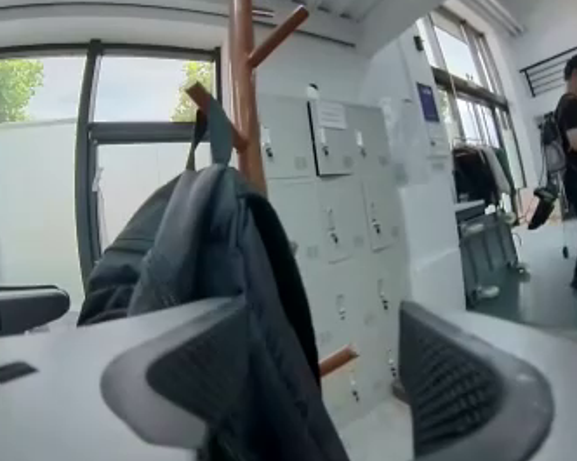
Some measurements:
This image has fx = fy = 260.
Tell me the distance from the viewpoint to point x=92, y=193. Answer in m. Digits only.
1.45
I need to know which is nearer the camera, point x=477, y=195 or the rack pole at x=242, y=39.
rack pole at x=242, y=39
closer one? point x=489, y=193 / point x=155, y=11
point x=155, y=11
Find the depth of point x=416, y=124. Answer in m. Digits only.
2.29
